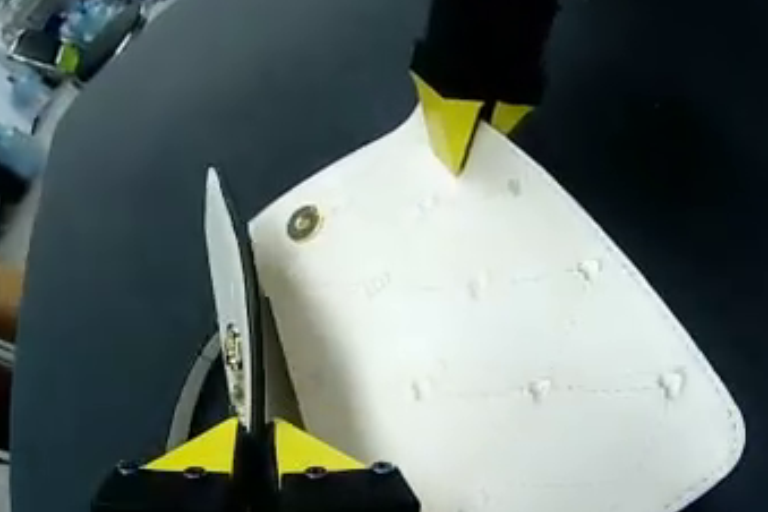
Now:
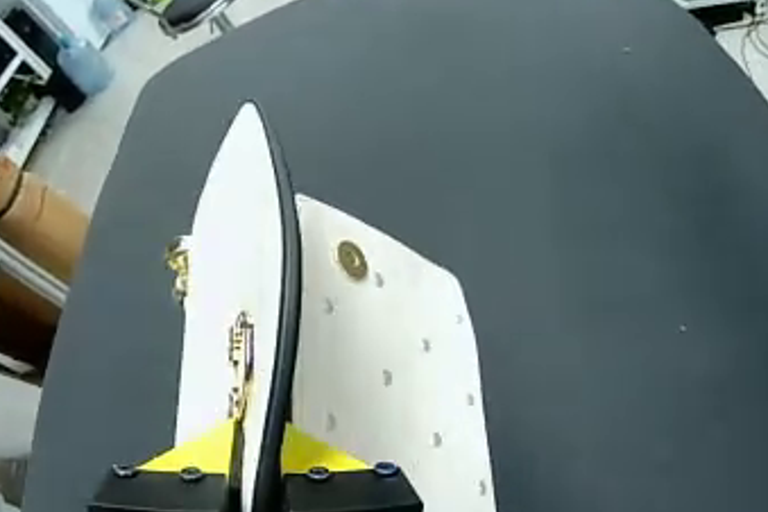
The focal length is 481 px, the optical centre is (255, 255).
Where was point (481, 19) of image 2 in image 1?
out of view
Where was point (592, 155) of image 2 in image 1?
out of view
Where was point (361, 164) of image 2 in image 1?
[262, 95]
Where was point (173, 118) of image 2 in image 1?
[85, 138]
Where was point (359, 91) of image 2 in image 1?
[248, 39]
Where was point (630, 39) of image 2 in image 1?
out of view
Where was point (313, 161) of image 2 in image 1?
[217, 113]
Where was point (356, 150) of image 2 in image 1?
[256, 86]
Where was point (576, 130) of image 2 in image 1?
out of view
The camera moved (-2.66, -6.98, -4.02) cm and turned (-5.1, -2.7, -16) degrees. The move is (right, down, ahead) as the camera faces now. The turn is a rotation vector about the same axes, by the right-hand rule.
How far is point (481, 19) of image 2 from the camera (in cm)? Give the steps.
Match in image 1: out of view, so can't triangulate
Depth by eye: about 39.7 cm
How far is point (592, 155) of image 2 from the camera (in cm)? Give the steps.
Match in image 1: out of view, so can't triangulate
Depth by eye: about 26.7 cm
